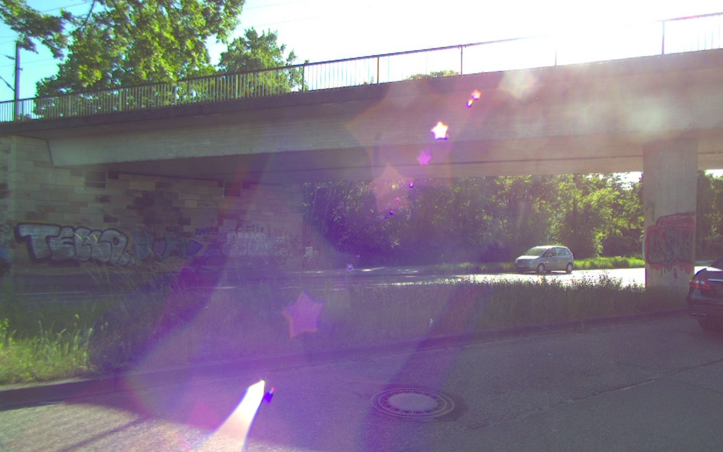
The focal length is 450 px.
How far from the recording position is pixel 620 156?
54.3ft

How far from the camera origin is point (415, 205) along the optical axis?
38.7m

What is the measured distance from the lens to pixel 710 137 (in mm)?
13262

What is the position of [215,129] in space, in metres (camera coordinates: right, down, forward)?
(-5.36, -3.40, 16.74)

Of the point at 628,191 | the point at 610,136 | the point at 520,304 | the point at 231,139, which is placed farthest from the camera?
the point at 628,191

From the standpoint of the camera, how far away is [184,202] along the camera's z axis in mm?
21993

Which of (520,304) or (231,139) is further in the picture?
(231,139)

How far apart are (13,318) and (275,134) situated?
10.9 m

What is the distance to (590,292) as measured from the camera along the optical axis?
29.7 ft

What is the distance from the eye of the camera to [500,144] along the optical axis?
580 inches

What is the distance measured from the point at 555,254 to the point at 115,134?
24018 mm

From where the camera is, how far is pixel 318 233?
3051 cm

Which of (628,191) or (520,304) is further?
(628,191)

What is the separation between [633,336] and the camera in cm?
686

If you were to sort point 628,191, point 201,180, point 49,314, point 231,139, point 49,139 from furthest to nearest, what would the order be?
point 628,191
point 201,180
point 49,139
point 231,139
point 49,314

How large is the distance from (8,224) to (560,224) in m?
43.9

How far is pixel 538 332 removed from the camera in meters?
7.12

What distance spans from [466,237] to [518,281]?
2569 centimetres

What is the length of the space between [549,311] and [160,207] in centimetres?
1886

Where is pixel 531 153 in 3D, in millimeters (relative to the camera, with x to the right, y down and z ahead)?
(6161, -2493, 16260)

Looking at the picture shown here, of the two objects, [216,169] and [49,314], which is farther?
[216,169]

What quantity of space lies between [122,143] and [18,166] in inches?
187

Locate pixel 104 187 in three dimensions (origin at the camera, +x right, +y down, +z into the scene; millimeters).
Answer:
(-11476, -1632, 20361)
